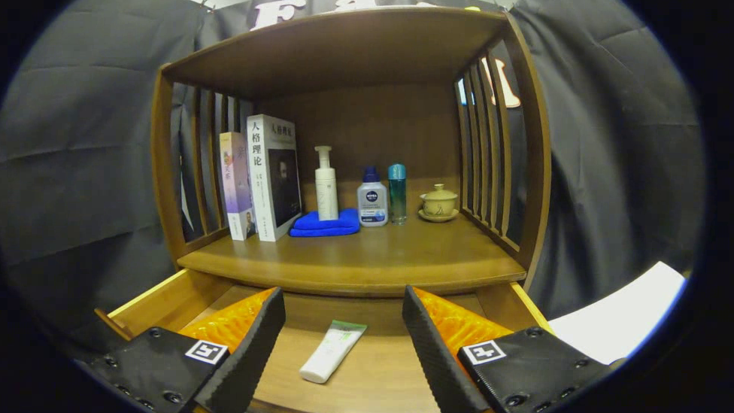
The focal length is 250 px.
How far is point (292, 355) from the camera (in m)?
0.260
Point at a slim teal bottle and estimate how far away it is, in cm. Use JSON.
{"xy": [395, 171], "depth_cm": 50.2}
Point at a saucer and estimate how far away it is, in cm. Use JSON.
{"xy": [429, 218], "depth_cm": 51.2}
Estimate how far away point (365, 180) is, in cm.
50.7
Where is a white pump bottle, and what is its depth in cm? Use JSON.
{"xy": [326, 186], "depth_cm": 52.2}
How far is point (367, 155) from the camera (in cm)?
60.7
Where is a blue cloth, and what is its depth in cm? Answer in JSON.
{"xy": [309, 226], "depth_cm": 47.5}
